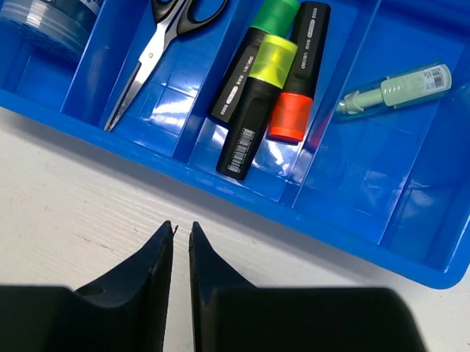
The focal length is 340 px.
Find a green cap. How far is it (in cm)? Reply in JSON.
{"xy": [276, 16], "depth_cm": 24.8}
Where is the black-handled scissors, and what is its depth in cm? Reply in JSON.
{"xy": [173, 15], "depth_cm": 26.7}
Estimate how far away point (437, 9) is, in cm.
24.1
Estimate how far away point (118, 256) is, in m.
0.281
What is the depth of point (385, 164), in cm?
25.4
